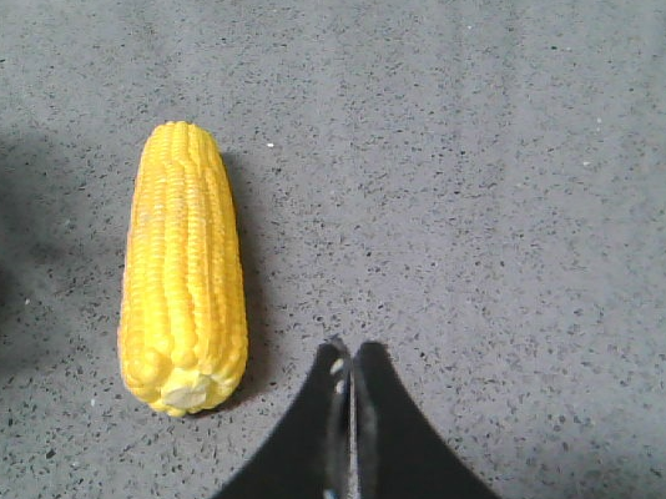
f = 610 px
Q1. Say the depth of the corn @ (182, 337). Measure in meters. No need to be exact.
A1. 0.23 m.

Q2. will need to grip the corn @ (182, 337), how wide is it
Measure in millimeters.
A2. 48 mm.

